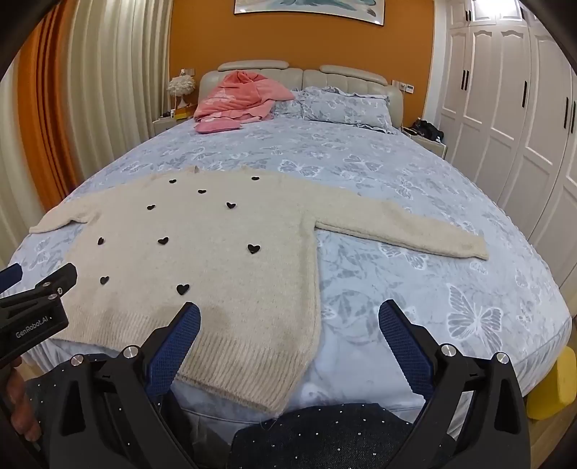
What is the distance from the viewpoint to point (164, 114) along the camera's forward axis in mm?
1799

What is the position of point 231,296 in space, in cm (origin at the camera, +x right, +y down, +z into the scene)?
(-7.4, 6.8, 27.5)

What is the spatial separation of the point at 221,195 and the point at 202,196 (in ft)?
0.145

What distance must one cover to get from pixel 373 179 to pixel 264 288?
0.507 m

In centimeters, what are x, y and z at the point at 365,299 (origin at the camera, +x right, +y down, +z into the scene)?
(10.4, 7.8, 29.0)

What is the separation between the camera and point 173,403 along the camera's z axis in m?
0.160

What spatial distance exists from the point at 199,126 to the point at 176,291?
1058mm

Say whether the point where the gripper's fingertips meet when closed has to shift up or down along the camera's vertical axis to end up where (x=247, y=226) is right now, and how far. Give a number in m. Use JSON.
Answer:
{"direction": "up", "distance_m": 0.066}

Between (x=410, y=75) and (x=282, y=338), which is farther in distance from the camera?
(x=410, y=75)

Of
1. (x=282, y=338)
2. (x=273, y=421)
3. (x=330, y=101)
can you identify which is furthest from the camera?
(x=330, y=101)

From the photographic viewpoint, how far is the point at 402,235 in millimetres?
400

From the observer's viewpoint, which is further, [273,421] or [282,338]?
[282,338]

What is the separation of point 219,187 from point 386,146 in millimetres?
916

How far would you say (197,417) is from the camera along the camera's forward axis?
16.2 centimetres

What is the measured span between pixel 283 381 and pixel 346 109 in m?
1.609

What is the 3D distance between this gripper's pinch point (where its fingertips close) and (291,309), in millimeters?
145

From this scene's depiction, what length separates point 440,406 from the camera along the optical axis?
0.131ft

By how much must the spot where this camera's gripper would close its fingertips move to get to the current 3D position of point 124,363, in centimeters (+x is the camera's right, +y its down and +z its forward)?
(-5.9, 0.6, -7.6)

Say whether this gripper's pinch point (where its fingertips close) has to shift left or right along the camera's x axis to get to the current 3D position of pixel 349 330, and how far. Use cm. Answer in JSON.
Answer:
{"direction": "right", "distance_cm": 7.2}

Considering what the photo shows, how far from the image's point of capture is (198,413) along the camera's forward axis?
165mm

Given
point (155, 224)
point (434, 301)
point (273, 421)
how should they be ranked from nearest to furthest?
point (273, 421) < point (434, 301) < point (155, 224)

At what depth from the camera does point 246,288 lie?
0.287m

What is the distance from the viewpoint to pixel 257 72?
1.496m

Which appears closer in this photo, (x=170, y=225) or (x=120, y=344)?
(x=120, y=344)

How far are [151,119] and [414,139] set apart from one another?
2500 mm

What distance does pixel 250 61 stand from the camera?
1.508 metres

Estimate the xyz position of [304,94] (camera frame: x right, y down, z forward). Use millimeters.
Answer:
(107, -1090, 1389)
